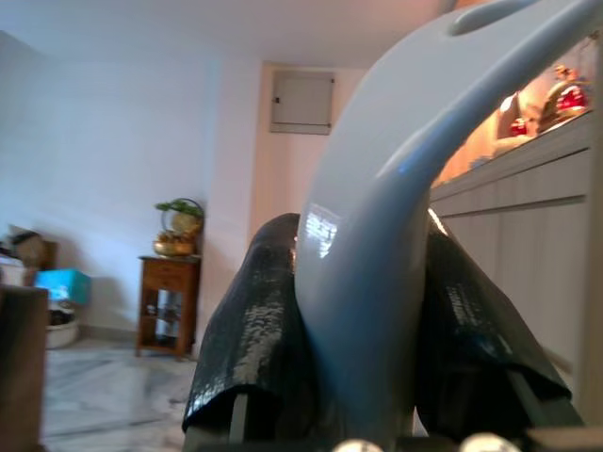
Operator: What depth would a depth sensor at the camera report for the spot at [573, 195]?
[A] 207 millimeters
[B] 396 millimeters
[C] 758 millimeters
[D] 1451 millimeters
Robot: [C]
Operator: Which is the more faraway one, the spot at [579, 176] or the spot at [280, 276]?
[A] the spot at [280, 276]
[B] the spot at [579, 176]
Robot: [B]
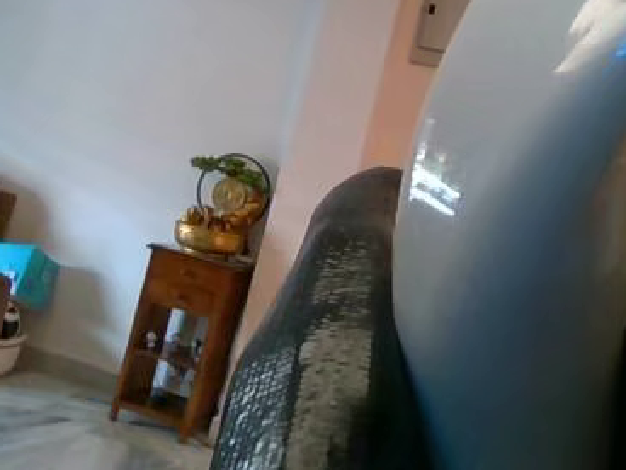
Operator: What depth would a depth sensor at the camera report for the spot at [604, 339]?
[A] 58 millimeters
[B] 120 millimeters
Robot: [A]
